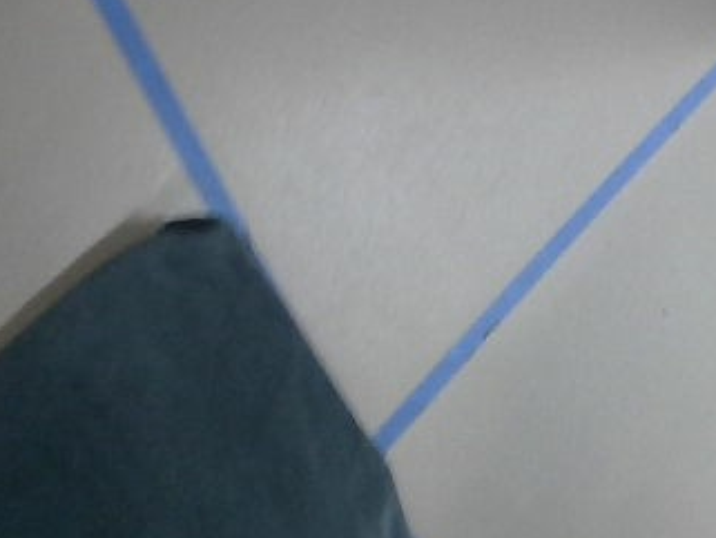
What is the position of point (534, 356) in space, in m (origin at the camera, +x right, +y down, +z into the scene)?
(0.075, 0.037, 0.453)

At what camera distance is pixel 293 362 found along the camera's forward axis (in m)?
0.359

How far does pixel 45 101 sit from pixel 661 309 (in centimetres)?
32.4

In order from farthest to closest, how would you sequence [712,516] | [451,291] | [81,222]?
[712,516], [451,291], [81,222]

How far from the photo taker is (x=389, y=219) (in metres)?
0.397

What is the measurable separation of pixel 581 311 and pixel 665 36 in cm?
14.3

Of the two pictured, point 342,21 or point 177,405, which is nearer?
point 177,405

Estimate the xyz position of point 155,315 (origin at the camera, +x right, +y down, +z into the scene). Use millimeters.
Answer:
(-64, 15, 323)

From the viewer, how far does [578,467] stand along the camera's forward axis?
0.476 meters

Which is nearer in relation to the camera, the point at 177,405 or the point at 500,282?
the point at 177,405

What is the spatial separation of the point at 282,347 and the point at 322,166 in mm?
68

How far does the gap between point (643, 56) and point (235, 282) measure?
0.254 m

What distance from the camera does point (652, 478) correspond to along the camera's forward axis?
0.514 metres

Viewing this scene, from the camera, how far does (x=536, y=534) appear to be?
0.458 meters

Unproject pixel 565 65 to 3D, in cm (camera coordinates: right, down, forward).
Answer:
(8.9, -8.8, 46.0)

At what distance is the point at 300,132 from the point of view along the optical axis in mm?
367

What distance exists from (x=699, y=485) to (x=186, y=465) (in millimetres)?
315

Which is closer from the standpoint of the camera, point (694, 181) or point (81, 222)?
point (81, 222)

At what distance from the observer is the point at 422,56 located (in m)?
0.405

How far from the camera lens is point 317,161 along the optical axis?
37.3 centimetres

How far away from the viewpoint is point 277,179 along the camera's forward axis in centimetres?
36.2

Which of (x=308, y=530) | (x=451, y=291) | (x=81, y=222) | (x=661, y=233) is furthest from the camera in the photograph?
(x=661, y=233)

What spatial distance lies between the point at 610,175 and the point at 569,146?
31 mm
